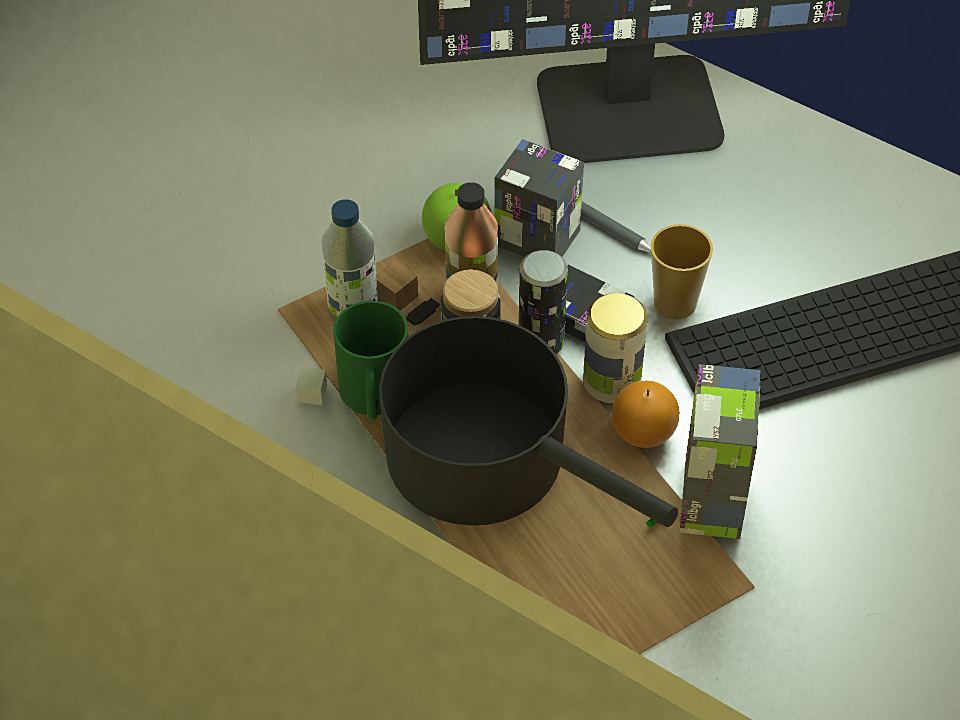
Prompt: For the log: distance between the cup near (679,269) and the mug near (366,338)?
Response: 0.36 metres

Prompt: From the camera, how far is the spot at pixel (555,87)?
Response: 2.52 metres

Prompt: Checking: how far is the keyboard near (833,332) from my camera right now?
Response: 2.26 metres

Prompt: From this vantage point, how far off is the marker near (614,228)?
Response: 2.36 metres

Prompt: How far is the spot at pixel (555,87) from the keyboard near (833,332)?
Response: 0.51 metres

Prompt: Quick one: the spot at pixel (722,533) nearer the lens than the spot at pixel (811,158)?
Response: yes

